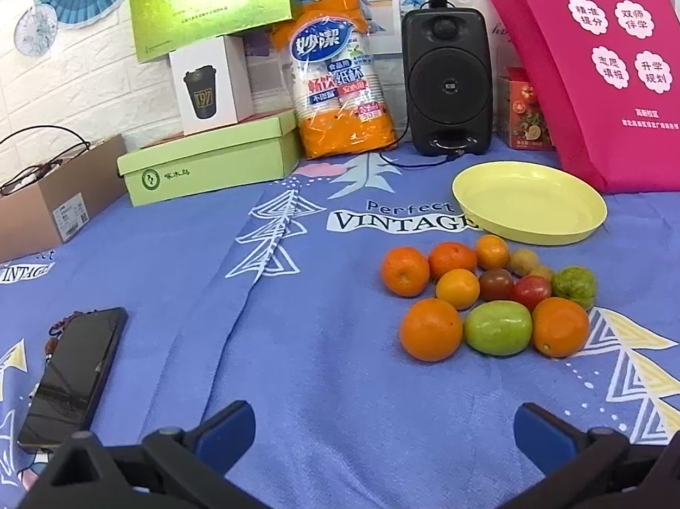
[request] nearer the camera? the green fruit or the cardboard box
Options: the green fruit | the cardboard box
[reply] the green fruit
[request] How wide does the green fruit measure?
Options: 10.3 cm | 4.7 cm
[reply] 4.7 cm
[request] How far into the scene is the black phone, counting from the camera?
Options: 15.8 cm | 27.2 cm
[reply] 27.2 cm
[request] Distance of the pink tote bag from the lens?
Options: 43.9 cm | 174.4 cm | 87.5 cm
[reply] 43.9 cm
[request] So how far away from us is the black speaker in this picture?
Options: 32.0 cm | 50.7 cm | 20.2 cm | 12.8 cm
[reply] 50.7 cm
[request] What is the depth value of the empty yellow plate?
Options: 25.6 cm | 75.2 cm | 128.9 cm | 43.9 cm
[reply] 43.9 cm
